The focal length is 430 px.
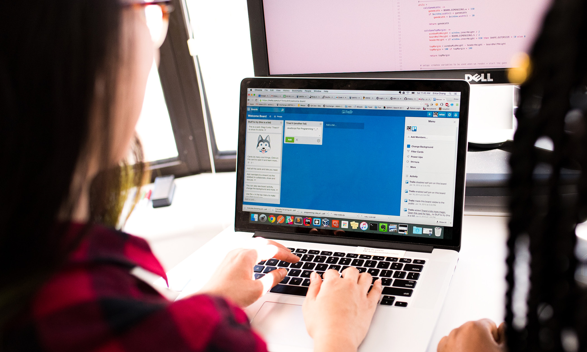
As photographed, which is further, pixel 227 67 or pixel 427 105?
pixel 227 67

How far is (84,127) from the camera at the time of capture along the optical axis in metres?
0.33

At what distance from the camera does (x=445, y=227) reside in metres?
0.69

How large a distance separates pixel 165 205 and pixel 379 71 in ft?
2.01

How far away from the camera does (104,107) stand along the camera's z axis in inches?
14.0

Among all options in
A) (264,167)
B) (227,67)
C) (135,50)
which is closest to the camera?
(135,50)

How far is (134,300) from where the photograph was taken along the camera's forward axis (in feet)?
1.07

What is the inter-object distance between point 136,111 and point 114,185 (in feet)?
0.42

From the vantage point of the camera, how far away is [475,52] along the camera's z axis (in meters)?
0.82

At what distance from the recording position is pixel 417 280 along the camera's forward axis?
0.61 m

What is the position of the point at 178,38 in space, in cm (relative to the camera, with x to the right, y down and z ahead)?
(-32, -39, 120)

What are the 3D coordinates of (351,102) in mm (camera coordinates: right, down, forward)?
(100, -127, 736)

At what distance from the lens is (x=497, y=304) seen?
1.92 feet

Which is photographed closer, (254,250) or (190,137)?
(254,250)

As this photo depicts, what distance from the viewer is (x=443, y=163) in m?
0.69

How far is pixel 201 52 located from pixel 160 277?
0.72 meters

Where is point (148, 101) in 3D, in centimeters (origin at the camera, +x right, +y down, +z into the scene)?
(-41, -21, 122)

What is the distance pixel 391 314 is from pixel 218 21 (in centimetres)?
98

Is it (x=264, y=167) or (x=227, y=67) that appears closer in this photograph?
(x=264, y=167)

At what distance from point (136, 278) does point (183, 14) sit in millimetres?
986

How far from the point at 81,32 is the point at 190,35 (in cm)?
94

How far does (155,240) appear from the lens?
0.92m

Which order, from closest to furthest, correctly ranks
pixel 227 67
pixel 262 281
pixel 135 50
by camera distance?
pixel 135 50 → pixel 262 281 → pixel 227 67
